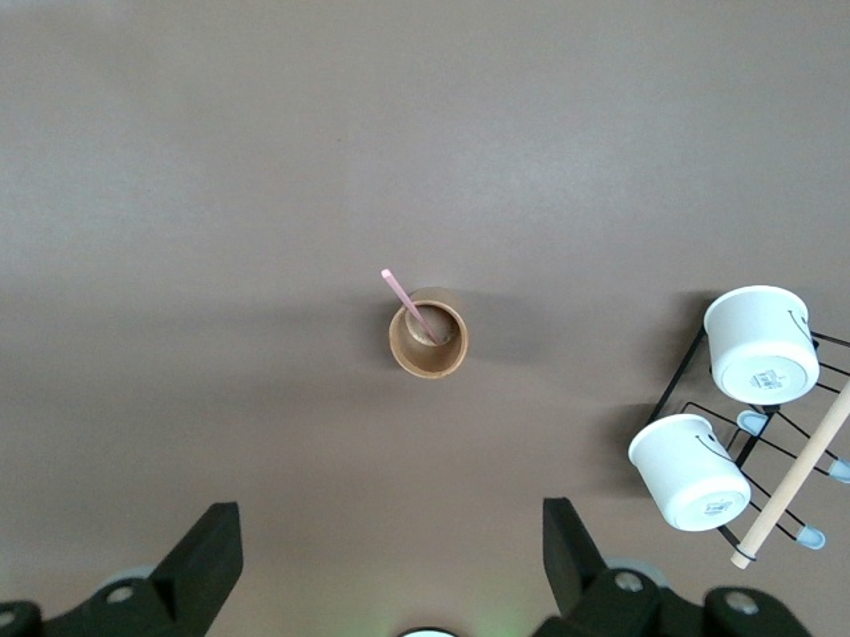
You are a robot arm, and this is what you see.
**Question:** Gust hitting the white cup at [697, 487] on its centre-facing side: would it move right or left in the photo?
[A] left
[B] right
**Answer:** [B] right

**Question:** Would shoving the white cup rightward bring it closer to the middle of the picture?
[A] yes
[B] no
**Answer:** [B] no

